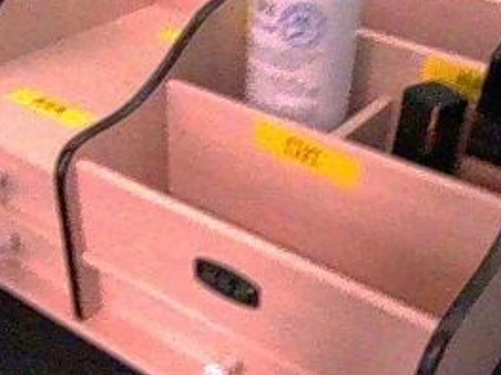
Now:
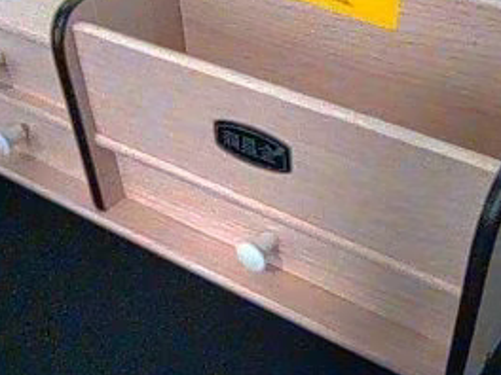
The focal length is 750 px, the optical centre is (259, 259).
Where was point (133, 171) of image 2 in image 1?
[115, 289]
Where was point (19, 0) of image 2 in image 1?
[25, 130]
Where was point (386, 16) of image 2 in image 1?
[346, 179]
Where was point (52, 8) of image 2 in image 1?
[57, 142]
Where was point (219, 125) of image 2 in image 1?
[199, 262]
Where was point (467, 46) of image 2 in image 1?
[414, 211]
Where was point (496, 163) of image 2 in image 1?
[434, 321]
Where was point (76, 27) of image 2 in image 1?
[79, 164]
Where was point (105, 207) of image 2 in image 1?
[84, 317]
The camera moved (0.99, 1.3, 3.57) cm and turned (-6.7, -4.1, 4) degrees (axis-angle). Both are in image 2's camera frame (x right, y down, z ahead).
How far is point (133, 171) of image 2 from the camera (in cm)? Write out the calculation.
Match in image 1: (115, 289)
Lens distortion: small
With the camera's turn undone = (115, 289) rotated by (6.7, 4.1, -4) degrees = (169, 209)
Shift in y = 209 - 171 = 38 px
Pixels from centre = 209 - 259 = -50 px
Depth = (focal length × move down - pixels from centre × move ahead) / shift = (750 × 1.3 - (-50) × 3.57) / 38 = (975 - (-178.5)) / 38 = 1153.5 / 38 = 30.4 cm
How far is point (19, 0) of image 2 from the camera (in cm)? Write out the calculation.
Match in image 1: (25, 130)
Lens distortion: small
With the camera's turn undone = (25, 130) rotated by (6.7, 4.1, -4) degrees = (66, 56)
Shift in y = 56 - 0 = 56 px
Pixels from centre = 56 - 259 = -203 px
Depth = (focal length × move down - pixels from centre × move ahead) / shift = (750 × 1.3 - (-203) × 3.57) / 56 = (975 - (-724.71)) / 56 = 1699.71 / 56 = 30.4 cm
